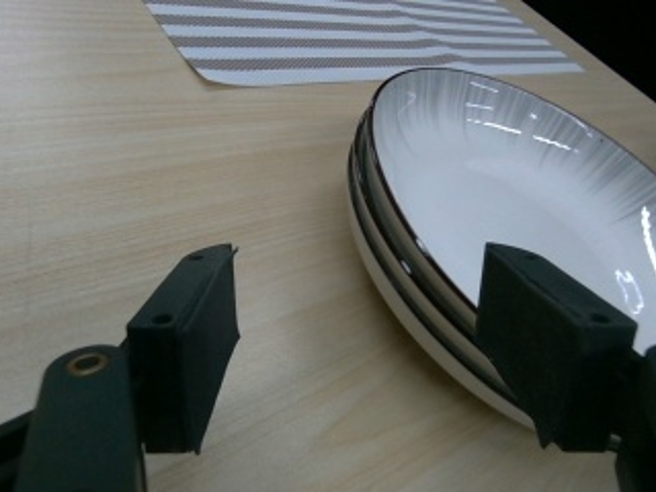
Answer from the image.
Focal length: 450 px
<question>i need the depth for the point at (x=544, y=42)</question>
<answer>Close to 492 mm.</answer>
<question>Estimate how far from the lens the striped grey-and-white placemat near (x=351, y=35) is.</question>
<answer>I'd estimate 323 mm.</answer>
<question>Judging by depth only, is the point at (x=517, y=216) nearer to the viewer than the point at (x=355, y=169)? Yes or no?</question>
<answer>no</answer>
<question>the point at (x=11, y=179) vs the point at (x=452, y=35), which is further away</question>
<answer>Looks like the point at (x=452, y=35).</answer>
